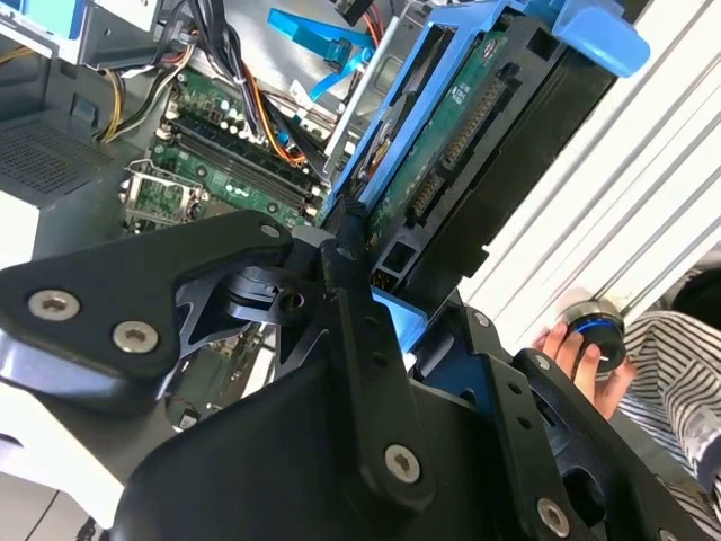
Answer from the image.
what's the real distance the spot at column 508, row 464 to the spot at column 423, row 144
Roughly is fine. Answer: Going straight from the spot at column 508, row 464 to the spot at column 423, row 144 covers 9 cm.
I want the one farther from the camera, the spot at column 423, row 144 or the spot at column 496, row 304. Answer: In this photo, of the spot at column 423, row 144 and the spot at column 496, row 304, the more distant one is the spot at column 496, row 304.
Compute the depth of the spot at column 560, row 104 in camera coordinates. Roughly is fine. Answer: The camera is separated from the spot at column 560, row 104 by 10 cm.
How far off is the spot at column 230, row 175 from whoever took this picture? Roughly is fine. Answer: The distance from the camera to the spot at column 230, row 175 is 42 cm.
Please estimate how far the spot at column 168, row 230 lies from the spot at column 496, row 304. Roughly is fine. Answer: The direct distance between the spot at column 168, row 230 and the spot at column 496, row 304 works out to 45 cm.
